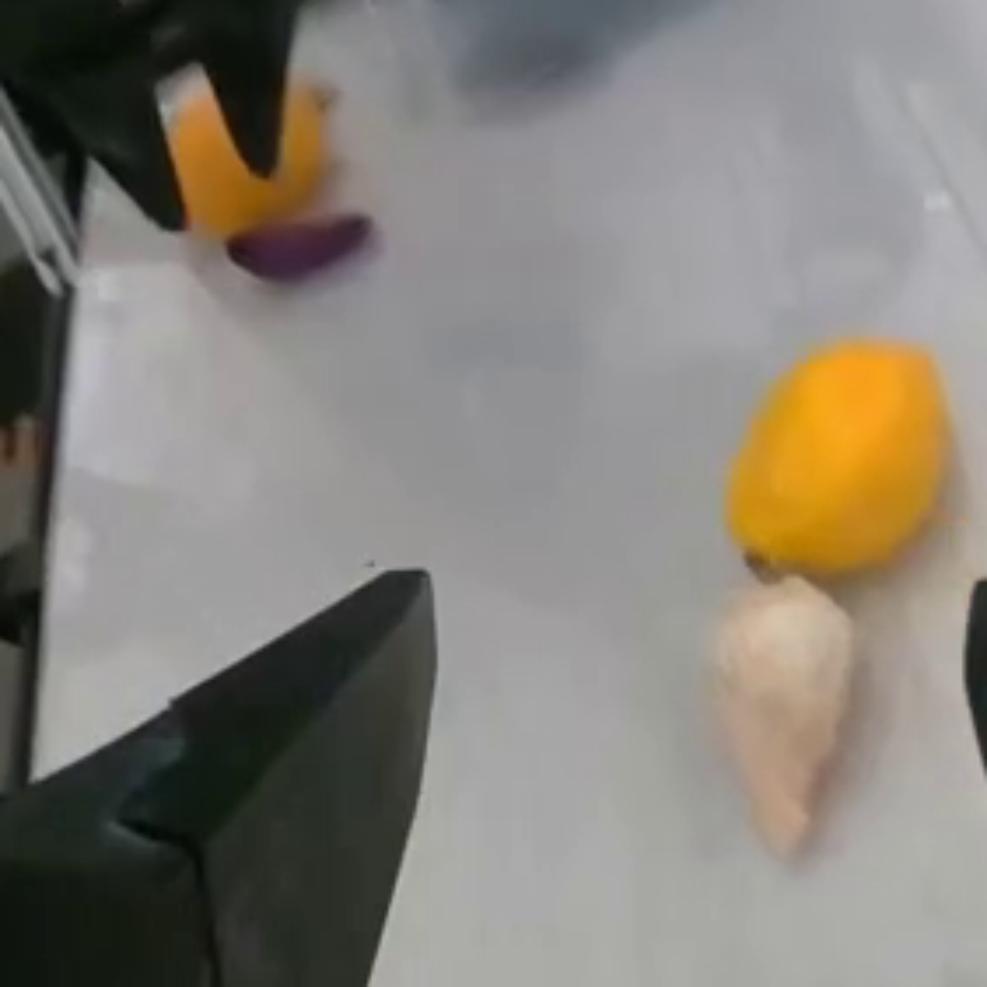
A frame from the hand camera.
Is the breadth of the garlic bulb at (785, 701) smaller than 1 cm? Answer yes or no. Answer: No.
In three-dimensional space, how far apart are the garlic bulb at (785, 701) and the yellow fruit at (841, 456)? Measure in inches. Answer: Roughly 2.4 in in a straight line.
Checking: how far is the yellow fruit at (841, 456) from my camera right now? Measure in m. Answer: I'd say 0.279 m.
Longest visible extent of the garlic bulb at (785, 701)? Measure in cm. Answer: Looks like 6.9 cm.
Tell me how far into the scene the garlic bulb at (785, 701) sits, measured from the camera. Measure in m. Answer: Depth: 0.265 m.
